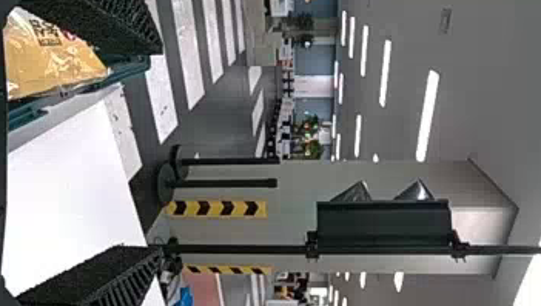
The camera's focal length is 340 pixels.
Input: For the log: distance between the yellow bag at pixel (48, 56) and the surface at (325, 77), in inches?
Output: 561.6
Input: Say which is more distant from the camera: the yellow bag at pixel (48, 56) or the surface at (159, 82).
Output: surface at (159, 82)
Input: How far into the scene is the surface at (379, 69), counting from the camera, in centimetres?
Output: 676.7
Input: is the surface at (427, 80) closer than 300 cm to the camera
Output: no
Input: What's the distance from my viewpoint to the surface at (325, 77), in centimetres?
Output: 1394.3
